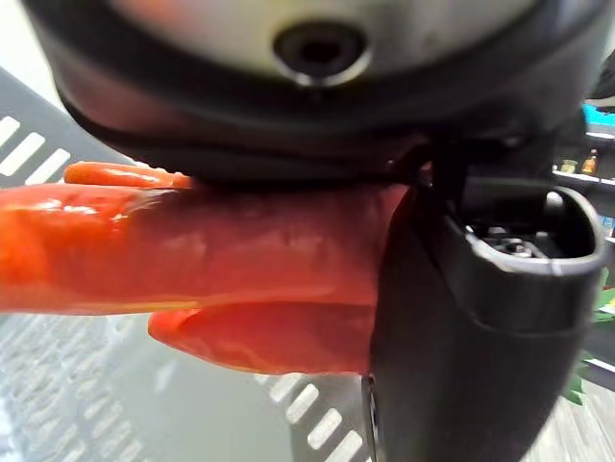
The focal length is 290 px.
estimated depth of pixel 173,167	6 cm
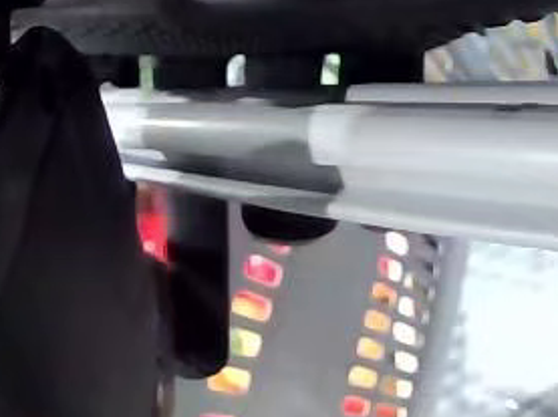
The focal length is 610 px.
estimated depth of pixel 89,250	7 cm
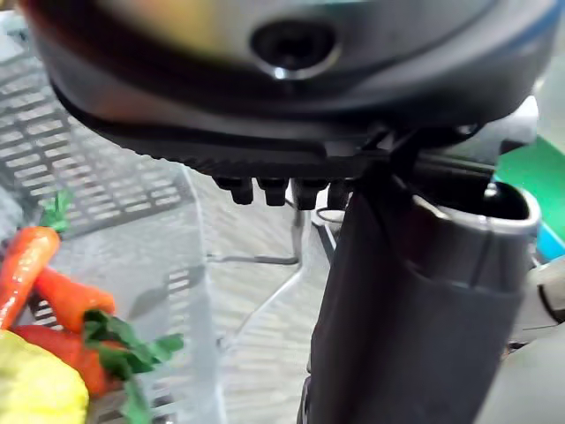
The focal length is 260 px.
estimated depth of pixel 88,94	5 cm
